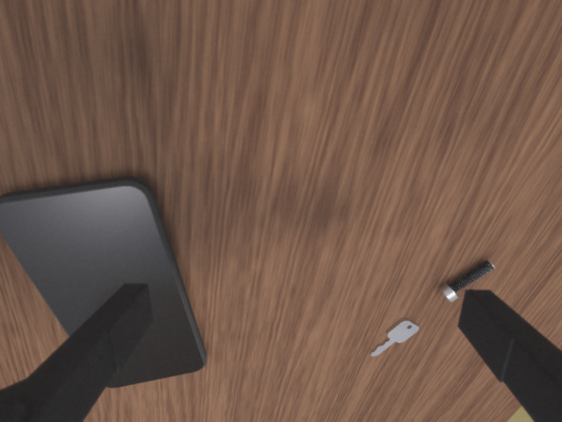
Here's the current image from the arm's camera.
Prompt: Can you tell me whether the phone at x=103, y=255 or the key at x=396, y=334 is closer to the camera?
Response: The phone, I think.

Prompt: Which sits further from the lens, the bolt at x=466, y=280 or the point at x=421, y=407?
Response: Looks like the point at x=421, y=407.

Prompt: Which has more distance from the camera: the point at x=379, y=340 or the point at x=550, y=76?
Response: It would be the point at x=379, y=340.

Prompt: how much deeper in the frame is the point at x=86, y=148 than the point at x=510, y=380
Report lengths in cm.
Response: Estimated 6.1 cm.

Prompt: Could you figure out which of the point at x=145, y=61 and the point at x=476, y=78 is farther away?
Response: I'd go with the point at x=476, y=78.

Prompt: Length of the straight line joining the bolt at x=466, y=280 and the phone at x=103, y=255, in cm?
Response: Best guess: 22.6 cm.

